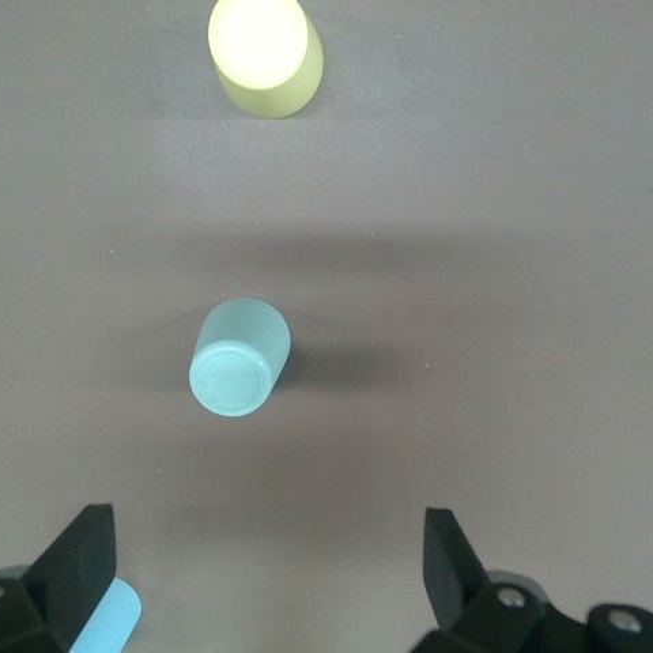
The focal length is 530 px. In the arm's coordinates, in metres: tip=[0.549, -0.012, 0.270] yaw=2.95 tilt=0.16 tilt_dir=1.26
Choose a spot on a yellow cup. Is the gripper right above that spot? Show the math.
Yellow cup: at (265, 46)
Where the gripper would land: (298, 311)
Gap right in the image ≈ -0.013 m
Gap up in the image ≈ 0.176 m
Image right, in the arm's axes = (cos(yaw), sin(yaw)) = (cos(2.95), sin(2.95)) = (-0.982, 0.190)
Image up, in the arm's axes = (-sin(yaw), cos(yaw)) = (-0.190, -0.982)
Move = gap right · image right + gap up · image up = -0.013 · (-0.982, 0.190) + 0.176 · (-0.190, -0.982) = (-0.021, -0.175) m
Goal = tip + move = (0.549, -0.012) + (-0.021, -0.175) = (0.528, -0.187) m
Length of the move = √((-0.021)² + (-0.175)²) = 0.176 m
Lined up (within 0.02 m)? 0.176 ≥ 0.02, so no
